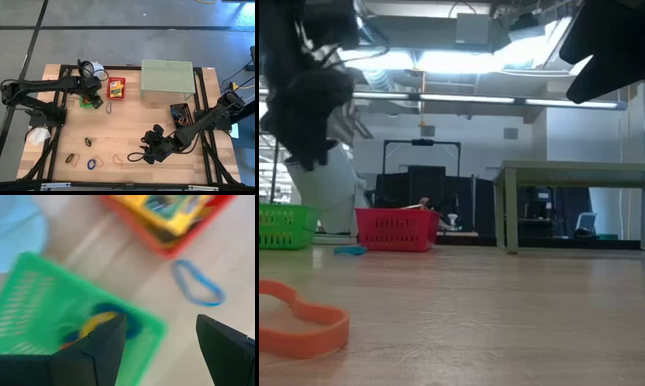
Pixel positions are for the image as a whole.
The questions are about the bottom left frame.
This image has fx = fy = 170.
(1) what is distance of the red basket near (168, 251) to the camera
Solution: 16.3 cm
(2) The red basket near (168, 251): lateral and vertical shift needed to align the TCP?
Solution: 1.2 cm right; 3.6 cm up
(3) Is the green basket near (36, 317) less than 30 cm away from the gripper tips or not?
Solution: yes
